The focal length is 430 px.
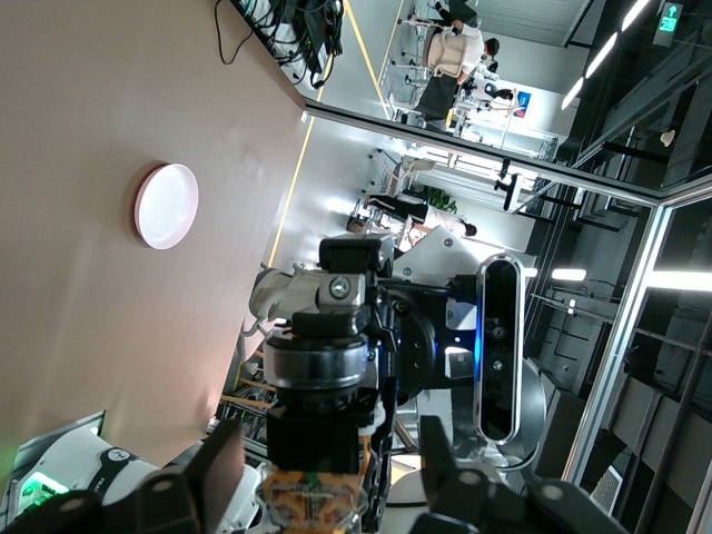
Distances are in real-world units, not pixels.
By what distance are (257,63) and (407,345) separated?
1.034 metres

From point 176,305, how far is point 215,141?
0.406 metres

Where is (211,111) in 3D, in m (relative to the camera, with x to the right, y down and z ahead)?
(-0.332, -0.360, 0.966)

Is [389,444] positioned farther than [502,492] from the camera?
Yes

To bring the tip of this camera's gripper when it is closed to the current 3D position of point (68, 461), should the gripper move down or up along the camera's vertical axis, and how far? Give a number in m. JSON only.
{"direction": "down", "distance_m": 0.279}

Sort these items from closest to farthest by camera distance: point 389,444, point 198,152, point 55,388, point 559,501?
1. point 559,501
2. point 389,444
3. point 55,388
4. point 198,152

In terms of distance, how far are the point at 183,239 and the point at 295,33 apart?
0.648m

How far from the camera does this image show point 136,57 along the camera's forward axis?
72.1 centimetres

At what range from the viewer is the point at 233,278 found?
51.59 inches

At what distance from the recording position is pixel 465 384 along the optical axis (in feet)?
0.913

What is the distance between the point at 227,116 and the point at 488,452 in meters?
0.980

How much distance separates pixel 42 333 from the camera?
704mm

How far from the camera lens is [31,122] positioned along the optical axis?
0.587 metres

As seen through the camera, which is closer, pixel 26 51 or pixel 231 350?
pixel 26 51

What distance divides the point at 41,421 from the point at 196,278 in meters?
0.453

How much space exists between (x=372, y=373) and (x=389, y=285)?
70 mm

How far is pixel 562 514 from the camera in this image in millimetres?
95

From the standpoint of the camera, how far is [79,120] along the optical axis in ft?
2.150

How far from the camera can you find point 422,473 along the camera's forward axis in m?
0.144

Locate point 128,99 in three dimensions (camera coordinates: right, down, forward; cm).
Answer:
(-39.5, -29.4, 73.1)

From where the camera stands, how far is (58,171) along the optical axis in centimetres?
64.6

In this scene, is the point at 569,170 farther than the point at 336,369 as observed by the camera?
Yes

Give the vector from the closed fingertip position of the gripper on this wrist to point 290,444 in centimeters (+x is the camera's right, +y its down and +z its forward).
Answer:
(-2.1, 1.6, 2.9)

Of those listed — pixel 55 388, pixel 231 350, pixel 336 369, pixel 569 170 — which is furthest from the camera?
pixel 231 350

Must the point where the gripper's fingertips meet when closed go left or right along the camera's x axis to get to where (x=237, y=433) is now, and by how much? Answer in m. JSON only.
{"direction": "left", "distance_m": 0.033}

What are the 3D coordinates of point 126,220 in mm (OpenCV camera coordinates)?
(-441, -96, 811)

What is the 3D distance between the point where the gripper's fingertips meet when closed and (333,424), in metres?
0.026
